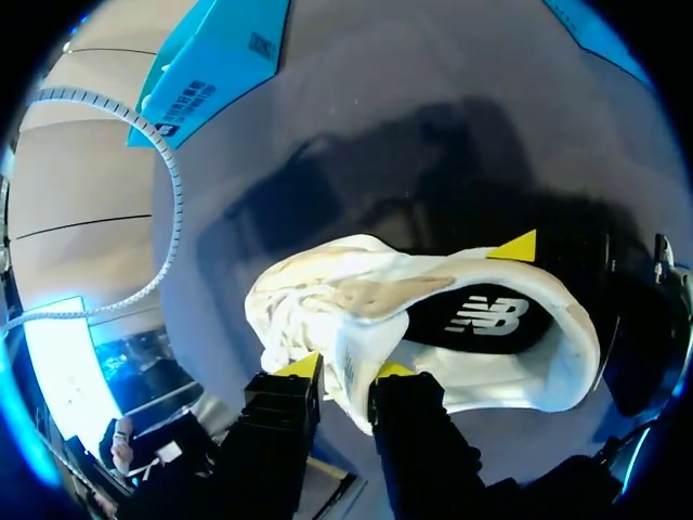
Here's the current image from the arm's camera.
- the dark insole near x=487, y=315 depth (from camera): 13.4 cm
- camera-to-surface at x=221, y=202 distance: 30.8 cm
- camera-to-surface at x=288, y=73 distance: 21.6 cm
